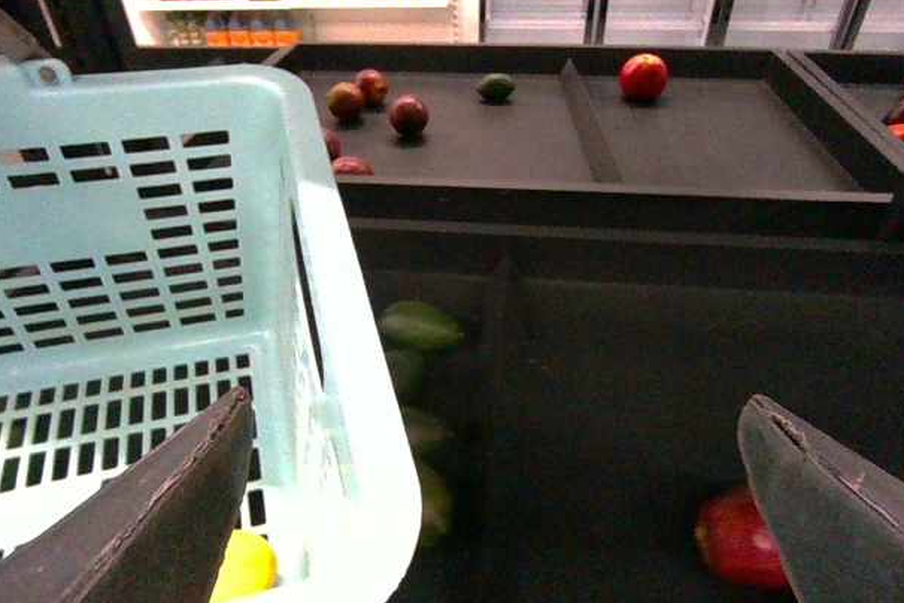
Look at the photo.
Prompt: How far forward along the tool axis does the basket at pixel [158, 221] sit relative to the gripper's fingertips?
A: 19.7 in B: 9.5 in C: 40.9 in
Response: B

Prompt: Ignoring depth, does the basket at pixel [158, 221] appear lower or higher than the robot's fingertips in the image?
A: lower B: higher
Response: B

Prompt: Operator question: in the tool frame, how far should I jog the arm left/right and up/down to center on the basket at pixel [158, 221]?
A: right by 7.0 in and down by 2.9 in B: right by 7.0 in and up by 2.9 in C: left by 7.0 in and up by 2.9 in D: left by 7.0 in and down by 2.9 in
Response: D

